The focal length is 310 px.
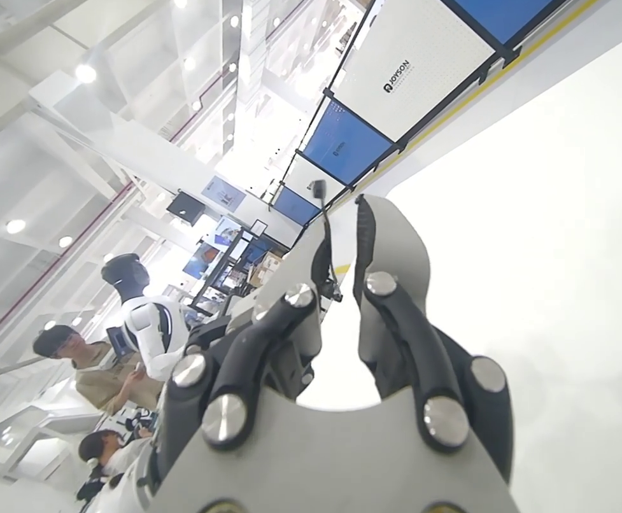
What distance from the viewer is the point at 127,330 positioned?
169.8cm

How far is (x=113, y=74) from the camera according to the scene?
4353 mm

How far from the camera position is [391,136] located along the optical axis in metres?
2.765

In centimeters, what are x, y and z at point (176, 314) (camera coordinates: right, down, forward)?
(-74.2, 31.9, 179.8)

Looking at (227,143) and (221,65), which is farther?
(227,143)

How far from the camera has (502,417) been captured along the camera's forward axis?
0.200 feet

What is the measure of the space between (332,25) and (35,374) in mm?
7728

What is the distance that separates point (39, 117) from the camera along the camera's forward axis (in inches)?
145.18

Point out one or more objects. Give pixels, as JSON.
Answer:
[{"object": "zip tie", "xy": [319, 190]}]

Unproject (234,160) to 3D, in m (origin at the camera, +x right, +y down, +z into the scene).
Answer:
(-1.446, -1.952, 5.815)

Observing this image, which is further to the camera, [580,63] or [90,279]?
[90,279]

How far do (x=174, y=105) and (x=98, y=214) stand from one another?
7.626 feet

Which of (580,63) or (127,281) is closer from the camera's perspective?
(580,63)

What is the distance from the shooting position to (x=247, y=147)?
574.6 cm

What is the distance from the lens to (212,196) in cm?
469.3

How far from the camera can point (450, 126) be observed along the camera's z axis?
6.626 ft

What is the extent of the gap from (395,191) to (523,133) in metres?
0.351

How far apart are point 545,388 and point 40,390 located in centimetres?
683.7
